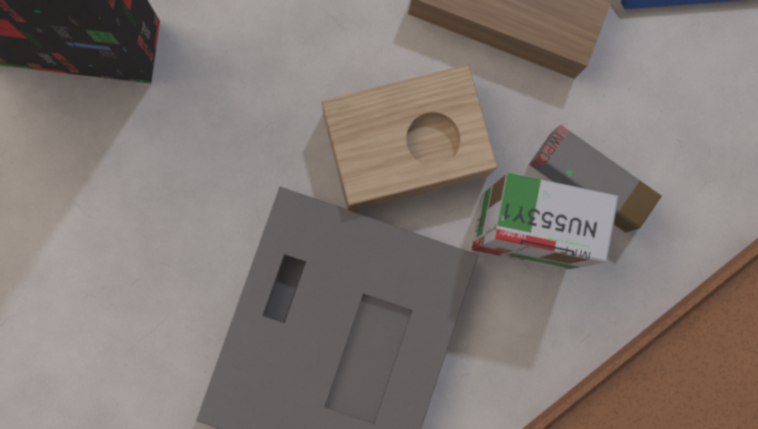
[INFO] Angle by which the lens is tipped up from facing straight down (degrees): 6°
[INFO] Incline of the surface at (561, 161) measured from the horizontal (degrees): 0°
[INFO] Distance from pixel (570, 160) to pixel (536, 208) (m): 0.064 meters
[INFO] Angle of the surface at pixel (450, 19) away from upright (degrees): 0°
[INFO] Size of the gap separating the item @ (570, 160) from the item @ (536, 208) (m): 0.006 meters
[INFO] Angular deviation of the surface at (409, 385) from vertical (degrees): 90°
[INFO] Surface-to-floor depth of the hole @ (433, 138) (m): 0.009 meters
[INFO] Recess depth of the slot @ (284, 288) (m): 0.019 meters
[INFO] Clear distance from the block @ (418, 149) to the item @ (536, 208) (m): 0.008 meters
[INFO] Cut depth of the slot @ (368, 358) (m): 0.005 meters
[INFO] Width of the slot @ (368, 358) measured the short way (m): 0.025 meters
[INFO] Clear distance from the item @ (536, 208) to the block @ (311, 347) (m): 0.003 meters
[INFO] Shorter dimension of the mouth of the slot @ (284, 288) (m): 0.011 meters
